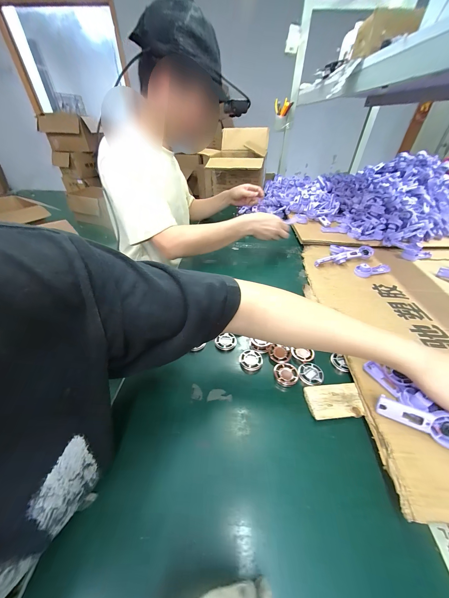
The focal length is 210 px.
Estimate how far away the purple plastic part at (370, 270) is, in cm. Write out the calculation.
Endpoints: (354, 270), (390, 270)
True size ≈ 9.7 cm
Size in pixels = 390 - 354 = 36 px
Distance from the camera = focal length * true size / size in pixels = 210 * 9.7 / 36 = 56.6 cm
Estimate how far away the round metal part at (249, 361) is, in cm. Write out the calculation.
Endpoints: (238, 360), (263, 360)
True size ≈ 4.4 cm
Size in pixels = 263 - 238 = 25 px
Distance from the camera = focal length * true size / size in pixels = 210 * 4.4 / 25 = 37.0 cm
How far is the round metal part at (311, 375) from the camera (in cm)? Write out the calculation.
Endpoints: (298, 374), (323, 374)
True size ≈ 4.3 cm
Size in pixels = 323 - 298 = 25 px
Distance from the camera = focal length * true size / size in pixels = 210 * 4.3 / 25 = 36.1 cm
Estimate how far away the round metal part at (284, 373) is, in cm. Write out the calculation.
Endpoints: (273, 374), (297, 374)
True size ≈ 4.1 cm
Size in pixels = 297 - 273 = 24 px
Distance from the camera = focal length * true size / size in pixels = 210 * 4.1 / 24 = 35.9 cm
